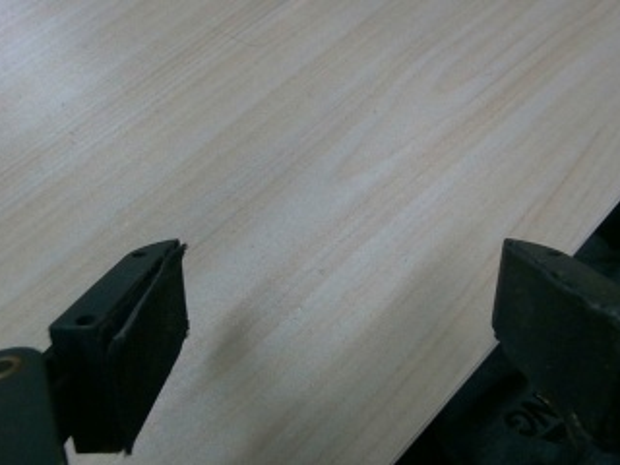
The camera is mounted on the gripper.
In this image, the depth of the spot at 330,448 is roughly 0.11 m.
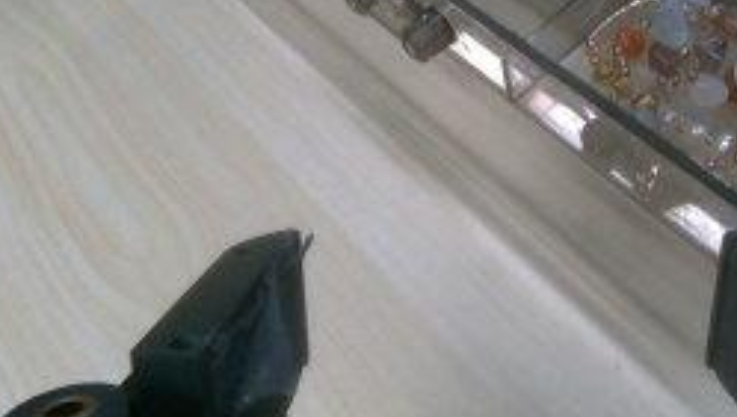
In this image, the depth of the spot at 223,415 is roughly 0.07 m.
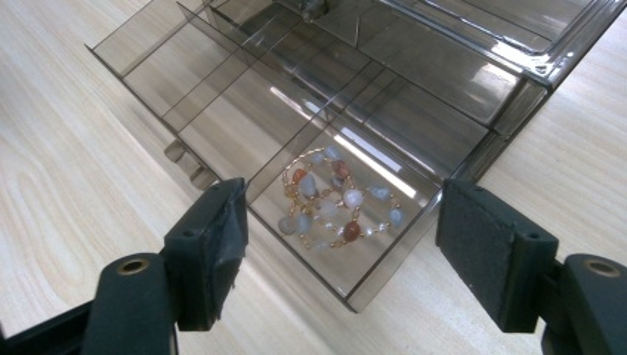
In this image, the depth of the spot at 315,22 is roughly 0.16 m.
